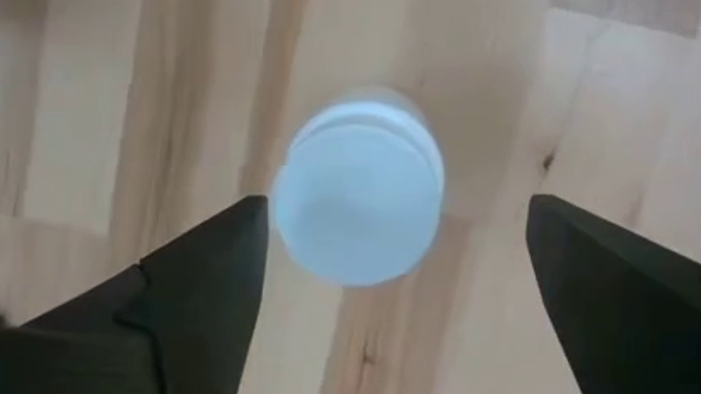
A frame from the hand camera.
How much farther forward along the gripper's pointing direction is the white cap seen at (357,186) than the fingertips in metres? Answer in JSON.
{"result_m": 0.008}

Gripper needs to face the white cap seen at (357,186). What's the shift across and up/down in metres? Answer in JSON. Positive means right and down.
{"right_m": -0.009, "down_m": -0.003}

